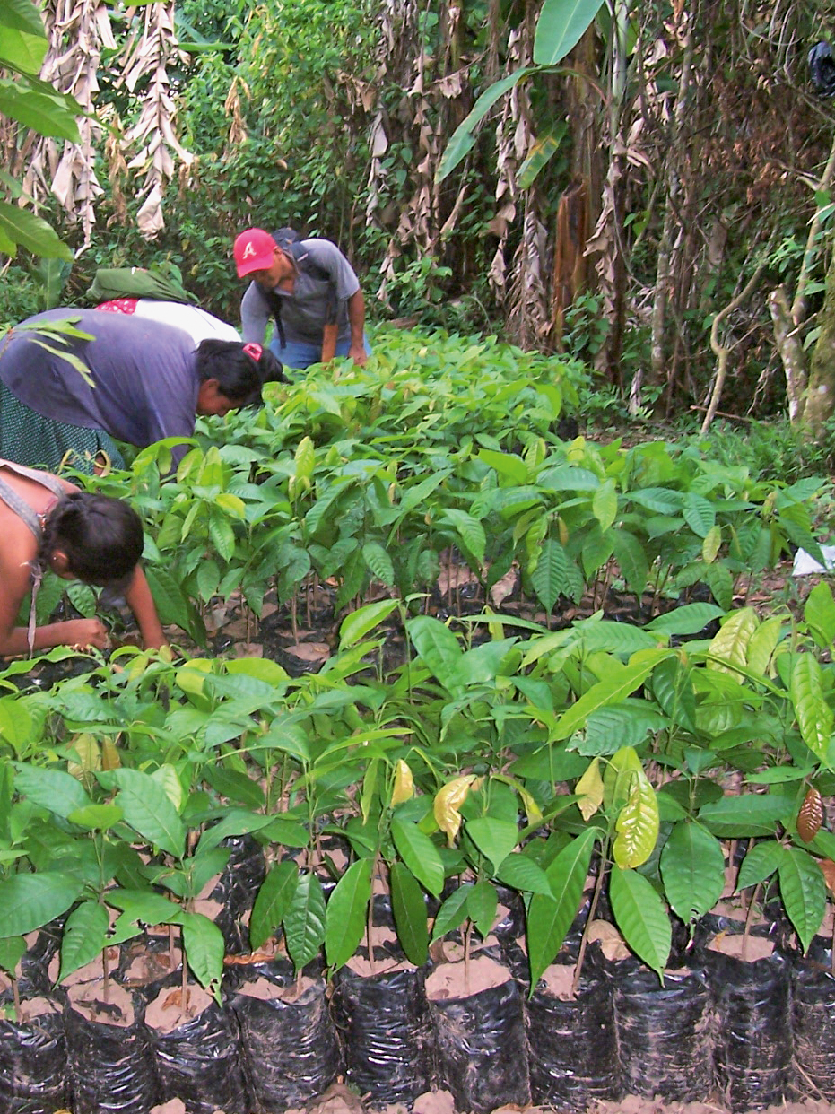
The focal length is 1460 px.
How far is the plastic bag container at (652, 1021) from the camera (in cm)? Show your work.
Edges: (632, 957), (654, 1098)
Actual span ≈ 17.9 cm
Span in the image = √((654 - 632)² + (1098 - 957)²) = 143 px
Depth = focal length × actual span / span in the image = 1460 × 17.9 / 143 = 182.8 cm
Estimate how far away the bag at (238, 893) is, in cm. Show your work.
Edges: (252, 836), (227, 951)
Actual span ≈ 16.0 cm
Span in the image = √((252 - 227)² + (951 - 836)²) = 118 px
Depth = focal length × actual span / span in the image = 1460 × 16.0 / 118 = 198.0 cm
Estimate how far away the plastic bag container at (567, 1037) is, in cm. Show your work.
Edges: (566, 966), (579, 1110)
Actual span ≈ 18.0 cm
Span in the image = √((579 - 566)² + (1110 - 966)²) = 145 px
Depth = focal length × actual span / span in the image = 1460 × 18.0 / 145 = 181.2 cm
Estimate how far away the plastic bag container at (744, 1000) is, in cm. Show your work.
Edges: (728, 916), (756, 1109)
Actual span ≈ 23.1 cm
Span in the image = √((756 - 728)² + (1109 - 916)²) = 195 px
Depth = focal length × actual span / span in the image = 1460 × 23.1 / 195 = 173.0 cm
